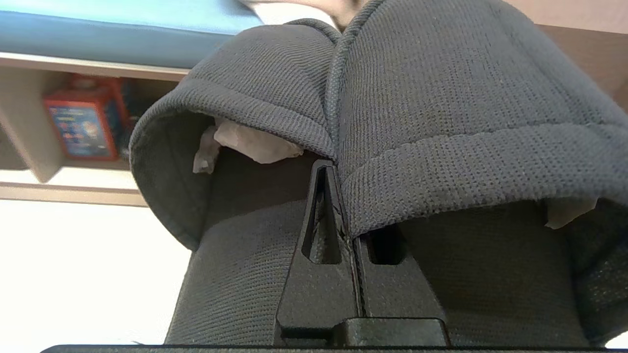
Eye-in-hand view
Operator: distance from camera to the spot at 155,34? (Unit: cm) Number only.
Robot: 62.8
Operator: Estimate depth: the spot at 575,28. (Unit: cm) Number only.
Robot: 61.5
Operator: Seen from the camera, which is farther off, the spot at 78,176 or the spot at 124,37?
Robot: spot at 78,176
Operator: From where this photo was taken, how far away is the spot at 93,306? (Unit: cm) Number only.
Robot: 70.5
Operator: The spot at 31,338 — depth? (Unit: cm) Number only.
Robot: 64.7
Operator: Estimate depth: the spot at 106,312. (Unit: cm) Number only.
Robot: 69.9
